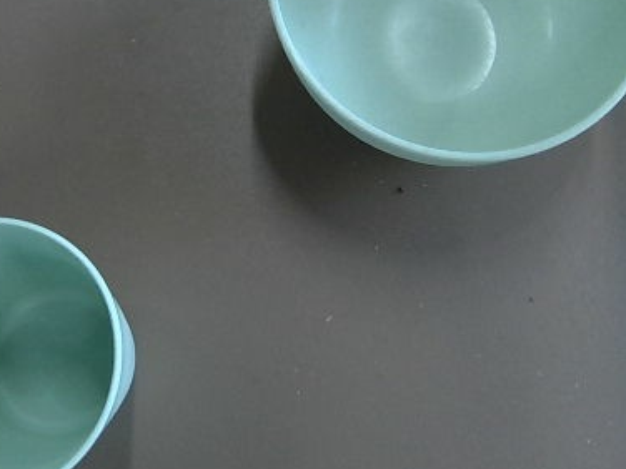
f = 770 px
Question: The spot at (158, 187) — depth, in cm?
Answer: 29.9 cm, roughly.

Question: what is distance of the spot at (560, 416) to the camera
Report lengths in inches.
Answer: Approximately 11.6 in.

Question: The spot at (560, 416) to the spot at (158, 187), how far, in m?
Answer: It comes to 0.175 m.

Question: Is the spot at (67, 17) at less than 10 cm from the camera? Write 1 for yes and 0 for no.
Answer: 0

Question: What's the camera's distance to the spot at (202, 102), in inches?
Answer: It's roughly 12.1 in from the lens.

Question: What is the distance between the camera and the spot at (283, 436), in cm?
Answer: It's 28.6 cm away.

